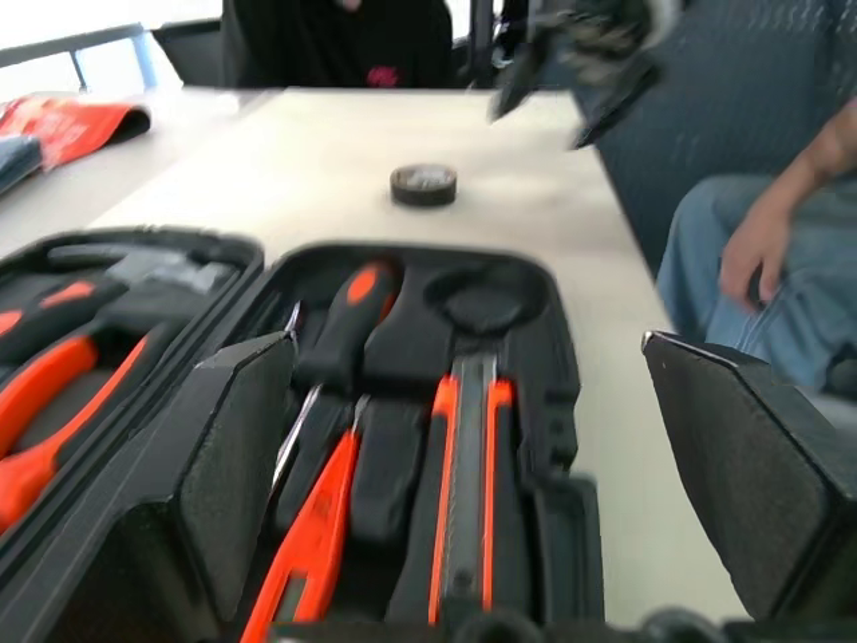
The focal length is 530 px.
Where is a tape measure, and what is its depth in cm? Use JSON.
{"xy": [426, 184], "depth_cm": 39.6}
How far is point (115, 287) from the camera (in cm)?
25.9
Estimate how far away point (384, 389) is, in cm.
21.6
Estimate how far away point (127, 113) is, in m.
0.574
